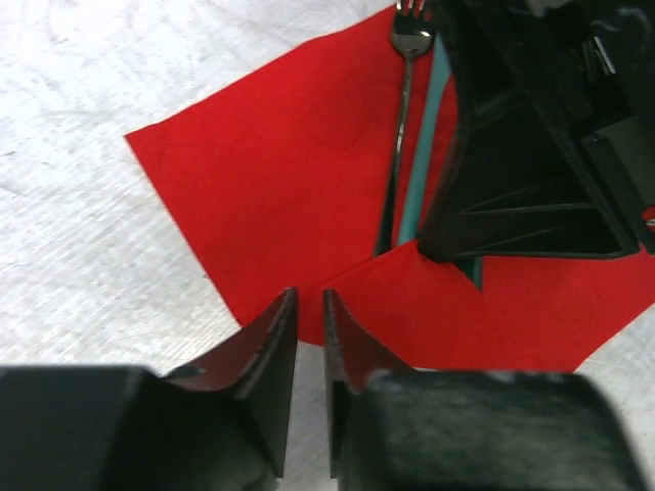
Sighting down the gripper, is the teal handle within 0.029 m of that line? No.
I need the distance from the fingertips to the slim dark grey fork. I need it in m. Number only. 0.153
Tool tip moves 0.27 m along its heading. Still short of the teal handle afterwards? No.
